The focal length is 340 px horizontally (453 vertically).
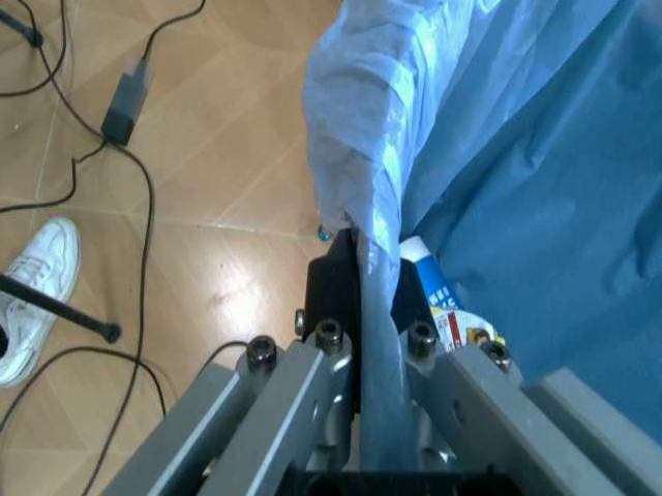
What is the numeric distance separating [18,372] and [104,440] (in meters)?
0.197

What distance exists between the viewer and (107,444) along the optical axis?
0.710m

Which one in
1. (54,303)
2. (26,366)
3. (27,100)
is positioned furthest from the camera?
(27,100)

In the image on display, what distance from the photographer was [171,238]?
0.804 m

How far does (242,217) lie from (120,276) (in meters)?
0.296

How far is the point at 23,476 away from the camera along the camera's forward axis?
0.676 meters

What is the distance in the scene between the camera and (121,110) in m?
0.807

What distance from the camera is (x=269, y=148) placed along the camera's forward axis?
0.885m

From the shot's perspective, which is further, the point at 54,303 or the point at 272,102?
the point at 272,102

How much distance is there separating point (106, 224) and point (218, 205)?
0.259 meters

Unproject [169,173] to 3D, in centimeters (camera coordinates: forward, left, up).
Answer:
(82.9, 39.8, 13.9)

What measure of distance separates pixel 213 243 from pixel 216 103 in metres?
0.284

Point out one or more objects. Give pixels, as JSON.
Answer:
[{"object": "cup", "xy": [440, 299]}]

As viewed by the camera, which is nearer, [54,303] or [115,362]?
[54,303]

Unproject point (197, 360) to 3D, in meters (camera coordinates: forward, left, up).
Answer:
(0.770, 0.305, -0.196)

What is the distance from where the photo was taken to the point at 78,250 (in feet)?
2.448

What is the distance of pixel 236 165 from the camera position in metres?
0.862

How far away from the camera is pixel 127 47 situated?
2.834 ft
